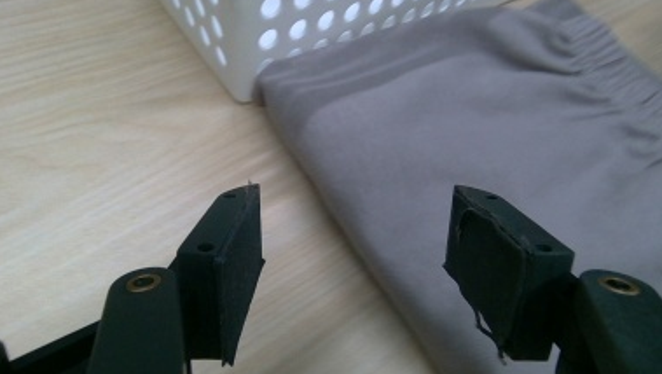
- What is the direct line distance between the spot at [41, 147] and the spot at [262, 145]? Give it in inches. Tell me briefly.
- Taking depth into account, the spot at [41, 147] and the spot at [262, 145] are 3.6 inches apart.
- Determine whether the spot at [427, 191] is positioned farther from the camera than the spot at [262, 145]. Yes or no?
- no
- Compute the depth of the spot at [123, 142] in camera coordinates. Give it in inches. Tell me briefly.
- The spot at [123, 142] is at a depth of 6.5 inches.
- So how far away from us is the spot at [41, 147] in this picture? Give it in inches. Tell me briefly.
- In this image, the depth of the spot at [41, 147] is roughly 6.1 inches.
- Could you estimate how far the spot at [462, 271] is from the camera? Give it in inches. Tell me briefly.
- The spot at [462, 271] sits 3.8 inches from the camera.
